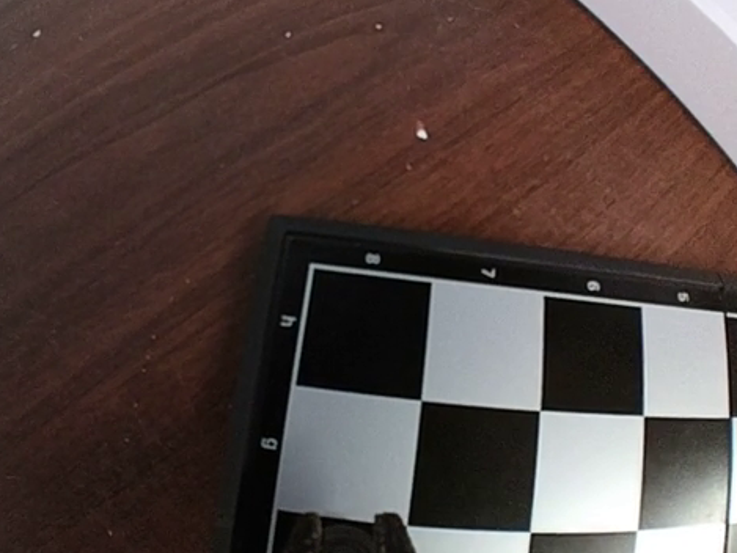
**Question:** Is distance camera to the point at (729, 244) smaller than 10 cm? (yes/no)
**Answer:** No.

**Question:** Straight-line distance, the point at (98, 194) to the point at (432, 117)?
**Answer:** The real-world distance between the point at (98, 194) and the point at (432, 117) is approximately 11.9 cm.

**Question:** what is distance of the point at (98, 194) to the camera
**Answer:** The point at (98, 194) lies at roughly 16.4 cm from the camera.

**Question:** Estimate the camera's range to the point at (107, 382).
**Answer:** The photo places the point at (107, 382) at a depth of 14.3 cm.

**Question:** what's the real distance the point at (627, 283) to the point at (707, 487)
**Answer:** The distance from the point at (627, 283) to the point at (707, 487) is 6.5 cm.

